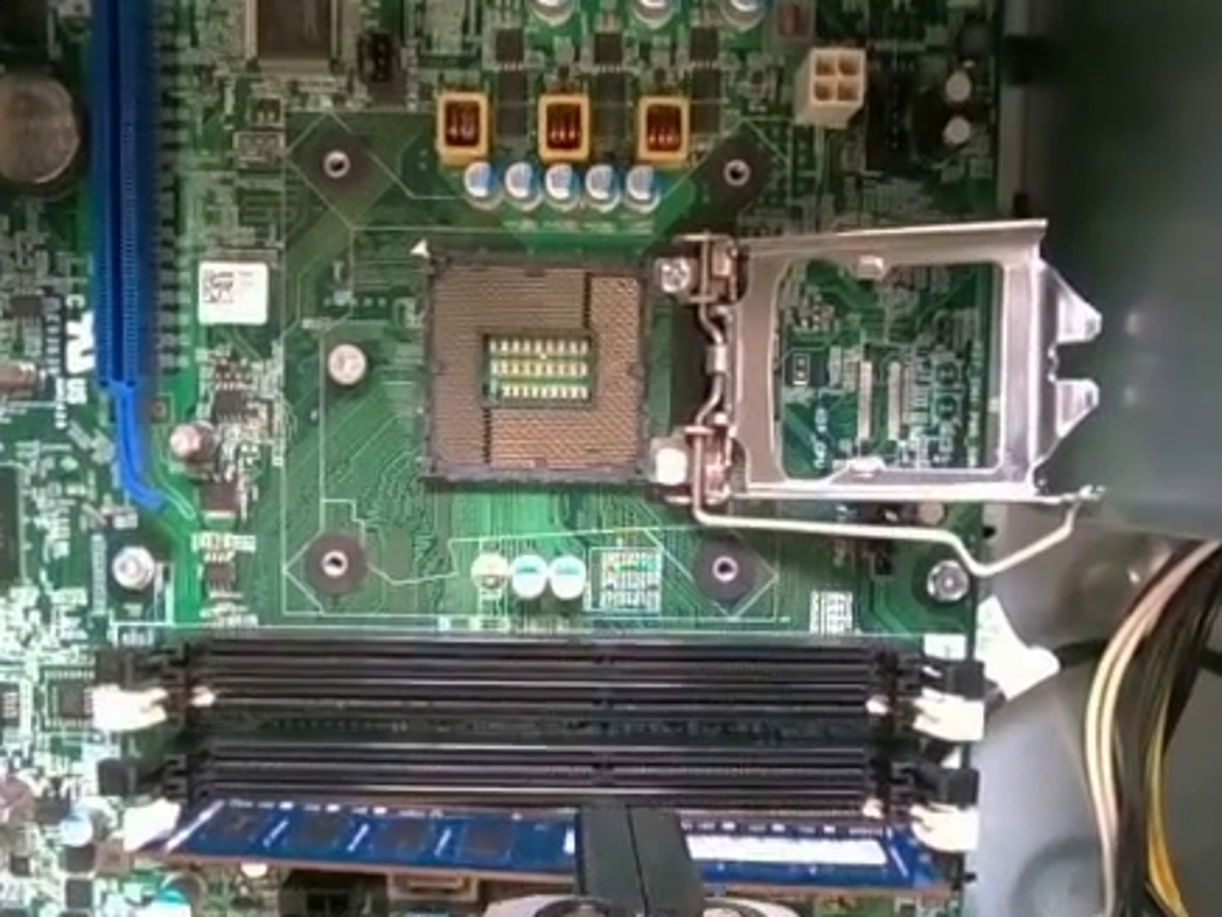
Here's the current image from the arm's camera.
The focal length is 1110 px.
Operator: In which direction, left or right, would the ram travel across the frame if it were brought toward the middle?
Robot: right
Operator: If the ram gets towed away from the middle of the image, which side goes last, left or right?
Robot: right
